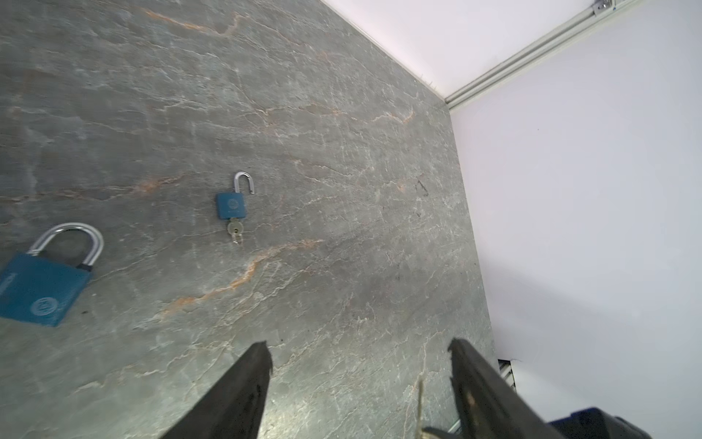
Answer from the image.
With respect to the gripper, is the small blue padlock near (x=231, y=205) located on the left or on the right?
Confirmed: left.

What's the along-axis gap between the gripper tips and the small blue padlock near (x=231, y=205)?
Roughly 16.7 cm.

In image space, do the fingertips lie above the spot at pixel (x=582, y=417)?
Yes.

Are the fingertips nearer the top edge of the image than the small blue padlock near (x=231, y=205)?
No.

